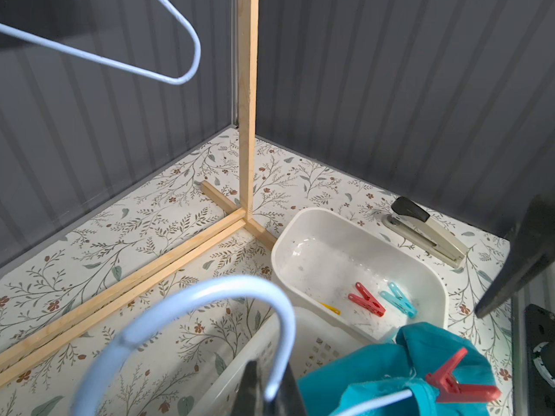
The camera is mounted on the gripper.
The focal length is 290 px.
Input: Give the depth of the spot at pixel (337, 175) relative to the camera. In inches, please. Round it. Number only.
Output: 28
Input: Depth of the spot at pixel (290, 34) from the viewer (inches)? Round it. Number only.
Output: 27
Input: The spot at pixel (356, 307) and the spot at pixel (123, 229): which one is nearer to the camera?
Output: spot at pixel (356, 307)
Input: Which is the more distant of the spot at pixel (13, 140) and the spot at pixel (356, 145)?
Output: spot at pixel (356, 145)
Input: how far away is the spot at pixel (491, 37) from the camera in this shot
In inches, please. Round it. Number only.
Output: 20
